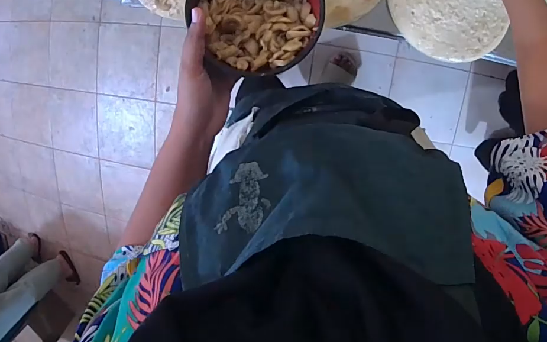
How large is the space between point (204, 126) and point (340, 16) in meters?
0.26

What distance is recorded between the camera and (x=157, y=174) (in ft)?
1.21

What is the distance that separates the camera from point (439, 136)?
1279 mm

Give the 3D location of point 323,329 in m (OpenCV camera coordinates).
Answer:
(0.023, 0.081, 0.173)

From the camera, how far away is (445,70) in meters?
1.18

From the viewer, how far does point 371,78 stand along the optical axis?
1237 millimetres

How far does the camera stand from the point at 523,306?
148 mm

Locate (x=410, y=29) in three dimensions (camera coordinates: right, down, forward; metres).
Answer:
(0.193, -0.202, 0.464)

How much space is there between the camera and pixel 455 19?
1.469 feet

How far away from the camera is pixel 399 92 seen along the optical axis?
1232 mm

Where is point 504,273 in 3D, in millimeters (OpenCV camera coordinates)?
(128, 62, 171)

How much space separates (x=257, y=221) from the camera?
0.758ft

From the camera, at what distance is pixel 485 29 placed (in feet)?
1.46
